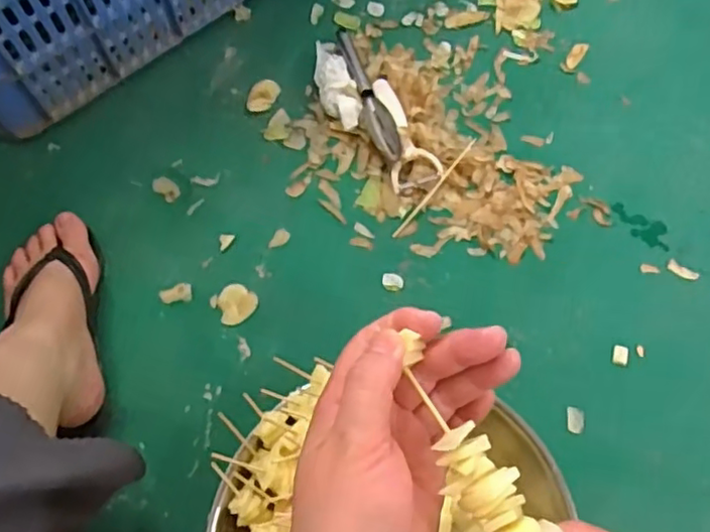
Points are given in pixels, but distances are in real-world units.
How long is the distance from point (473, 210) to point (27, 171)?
0.516m

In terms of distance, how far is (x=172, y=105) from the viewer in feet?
2.653

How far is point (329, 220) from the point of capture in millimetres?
737

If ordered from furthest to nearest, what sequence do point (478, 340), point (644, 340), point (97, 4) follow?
1. point (97, 4)
2. point (644, 340)
3. point (478, 340)

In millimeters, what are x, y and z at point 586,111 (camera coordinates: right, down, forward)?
(288, -193, 788)

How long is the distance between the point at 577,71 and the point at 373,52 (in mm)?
262

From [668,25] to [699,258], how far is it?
0.352m

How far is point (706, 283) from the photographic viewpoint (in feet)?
2.265

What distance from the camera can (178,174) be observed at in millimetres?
768

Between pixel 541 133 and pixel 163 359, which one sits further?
pixel 541 133

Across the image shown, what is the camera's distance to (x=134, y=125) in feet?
2.623

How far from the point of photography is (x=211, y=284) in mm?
711

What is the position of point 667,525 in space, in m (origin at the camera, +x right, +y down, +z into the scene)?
(0.291, 0.242, 0.585)

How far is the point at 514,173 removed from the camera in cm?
75.1

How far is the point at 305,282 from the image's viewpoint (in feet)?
2.330

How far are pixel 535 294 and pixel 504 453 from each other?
197mm

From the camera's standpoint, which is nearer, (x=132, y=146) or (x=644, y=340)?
(x=644, y=340)

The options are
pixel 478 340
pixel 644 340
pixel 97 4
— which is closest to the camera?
pixel 478 340

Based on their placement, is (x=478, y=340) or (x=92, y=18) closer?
(x=478, y=340)

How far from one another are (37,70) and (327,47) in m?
0.335

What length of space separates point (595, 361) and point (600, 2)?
0.506 meters

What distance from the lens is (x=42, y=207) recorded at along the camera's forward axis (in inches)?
29.62

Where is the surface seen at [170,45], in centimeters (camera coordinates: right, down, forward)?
(-23.5, -28.2, 84.4)
